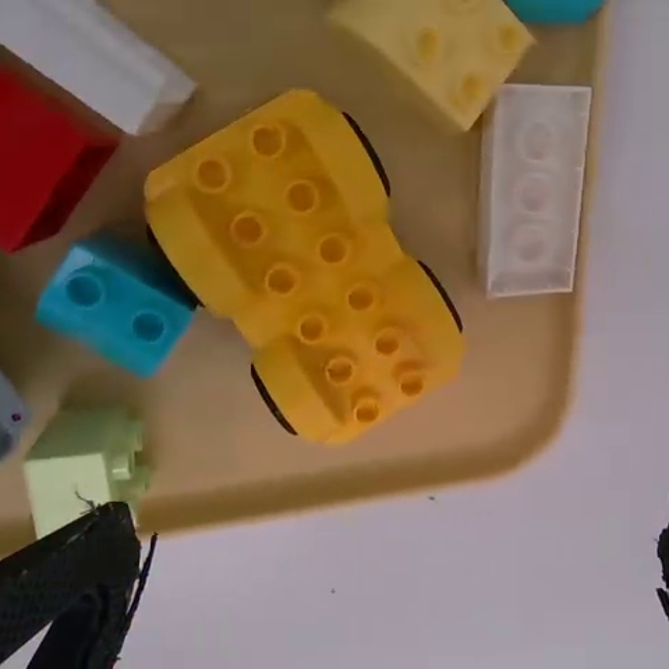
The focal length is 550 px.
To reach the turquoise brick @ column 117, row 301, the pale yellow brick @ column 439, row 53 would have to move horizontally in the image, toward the left.
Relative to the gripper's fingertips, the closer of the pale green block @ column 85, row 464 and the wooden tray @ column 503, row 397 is the pale green block.
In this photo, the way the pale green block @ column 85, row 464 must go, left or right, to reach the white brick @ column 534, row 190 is right.
